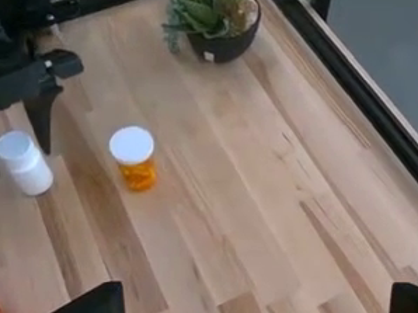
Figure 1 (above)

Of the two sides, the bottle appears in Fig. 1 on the left.
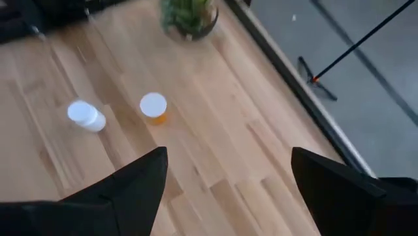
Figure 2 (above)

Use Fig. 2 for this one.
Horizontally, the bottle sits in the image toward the left.
